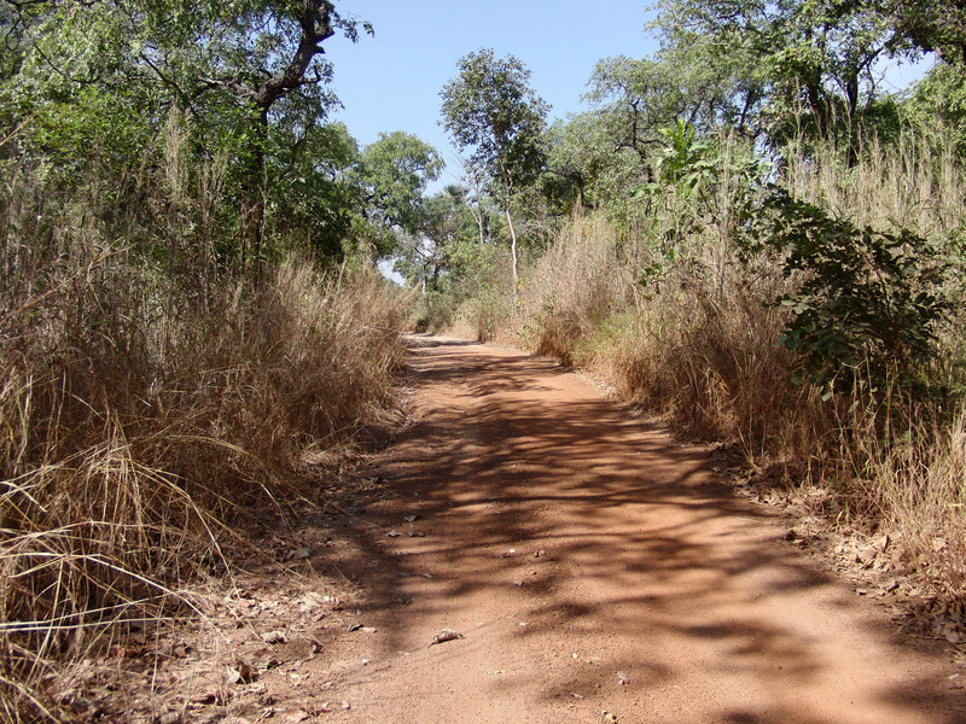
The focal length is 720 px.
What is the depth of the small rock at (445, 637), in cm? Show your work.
Endpoints: (430, 643), (463, 636)
Real size ≈ 15.7 cm
Size in the image = sqrt((463 - 430)^2 + (643 - 636)^2) = 34 px
Depth = focal length * real size / size in the image = 720 * 15.7 / 34 = 332.5 cm
